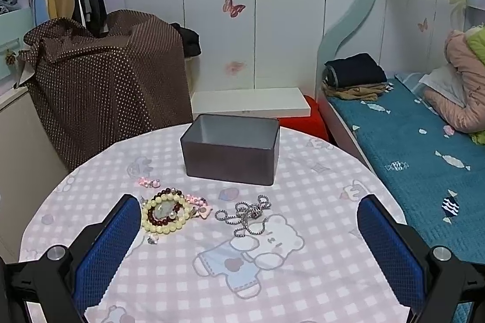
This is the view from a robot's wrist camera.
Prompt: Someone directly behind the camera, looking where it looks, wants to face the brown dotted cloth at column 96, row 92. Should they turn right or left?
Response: Left

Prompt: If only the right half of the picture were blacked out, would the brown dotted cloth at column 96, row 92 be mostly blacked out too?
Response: No

